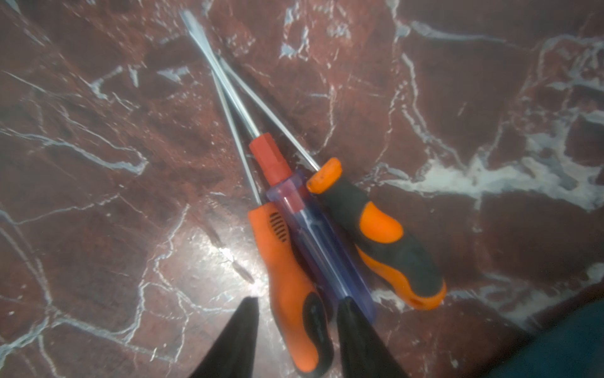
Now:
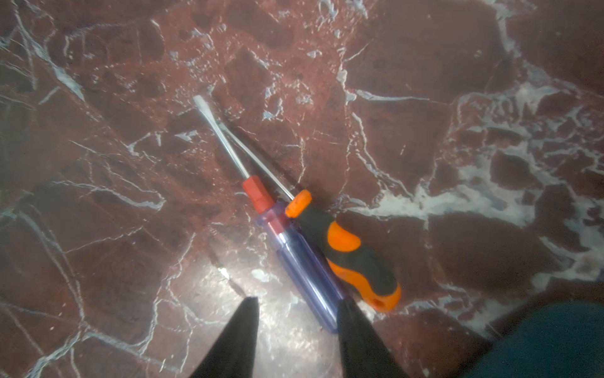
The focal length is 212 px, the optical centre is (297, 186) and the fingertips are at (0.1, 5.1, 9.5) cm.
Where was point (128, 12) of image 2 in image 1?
out of view
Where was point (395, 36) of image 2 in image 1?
out of view
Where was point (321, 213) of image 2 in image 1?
[353, 189]
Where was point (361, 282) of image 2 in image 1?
[399, 279]
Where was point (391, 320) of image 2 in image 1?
[423, 310]
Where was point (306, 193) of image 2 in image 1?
[336, 163]
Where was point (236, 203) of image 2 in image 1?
[243, 168]
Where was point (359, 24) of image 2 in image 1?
out of view
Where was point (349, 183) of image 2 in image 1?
[389, 149]
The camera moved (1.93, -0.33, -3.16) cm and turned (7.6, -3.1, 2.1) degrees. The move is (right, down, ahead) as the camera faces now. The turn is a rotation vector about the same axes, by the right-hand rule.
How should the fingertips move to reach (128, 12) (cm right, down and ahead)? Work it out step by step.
Match in image 1: out of view, so can't triangulate
Depth by eye ≈ 15.7 cm
Right of the camera ≈ -12.5 cm
Down from the camera ≈ -12.1 cm
Offset = (right, down, depth) - fingertips = (-12.5, -12.1, 15.7) - (0.1, 5.1, 9.5) = (-12.6, -17.2, 6.2) cm
Between the fingers? no
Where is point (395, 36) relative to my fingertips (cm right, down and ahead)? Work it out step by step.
Match in image 1: out of view, so can't triangulate
Depth by eye ≈ 13.9 cm
Right of the camera ≈ 6.5 cm
Down from the camera ≈ -9.2 cm
Offset = (right, down, depth) - fingertips = (6.5, -9.2, 13.9) - (0.1, 5.1, 9.5) = (6.4, -14.3, 4.4) cm
Between the fingers? no
